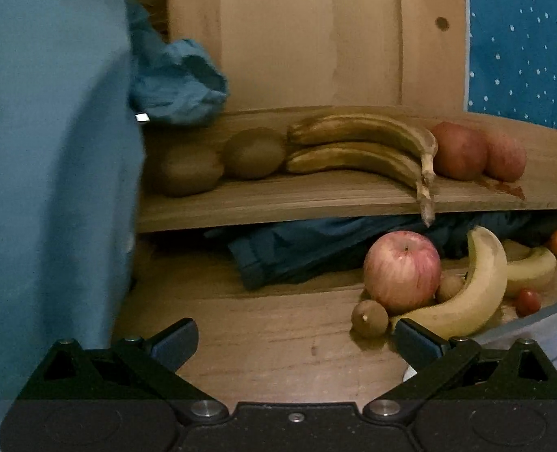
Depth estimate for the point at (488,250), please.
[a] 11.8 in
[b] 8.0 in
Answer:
b
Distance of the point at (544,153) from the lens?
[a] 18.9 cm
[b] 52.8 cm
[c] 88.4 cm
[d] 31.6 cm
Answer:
d
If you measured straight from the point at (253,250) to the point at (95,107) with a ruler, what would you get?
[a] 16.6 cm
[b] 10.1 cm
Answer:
a
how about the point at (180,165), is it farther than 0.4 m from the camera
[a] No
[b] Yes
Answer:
a
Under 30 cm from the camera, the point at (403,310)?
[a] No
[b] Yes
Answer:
b
